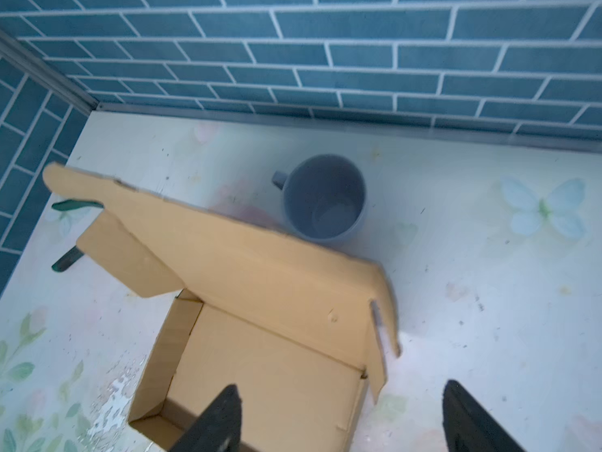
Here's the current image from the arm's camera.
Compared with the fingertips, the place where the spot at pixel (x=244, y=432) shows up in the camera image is lower.
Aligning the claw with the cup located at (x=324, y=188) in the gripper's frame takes 2.0 cm left and 4.2 cm down.
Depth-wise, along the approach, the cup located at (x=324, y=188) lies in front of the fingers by 35.6 cm.
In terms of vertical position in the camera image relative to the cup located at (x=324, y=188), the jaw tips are further down.
